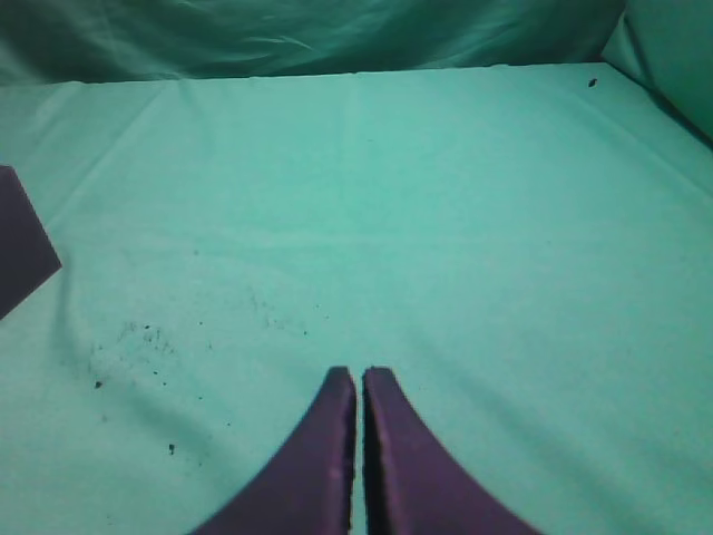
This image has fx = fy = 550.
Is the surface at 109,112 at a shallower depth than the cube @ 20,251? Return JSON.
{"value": false}
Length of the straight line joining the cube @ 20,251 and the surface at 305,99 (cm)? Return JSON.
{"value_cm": 34.1}
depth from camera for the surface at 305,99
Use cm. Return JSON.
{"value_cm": 60.4}
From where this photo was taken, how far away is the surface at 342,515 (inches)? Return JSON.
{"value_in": 2.6}
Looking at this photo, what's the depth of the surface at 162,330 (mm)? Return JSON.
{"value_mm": 327}
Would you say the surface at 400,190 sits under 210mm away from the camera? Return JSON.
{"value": false}
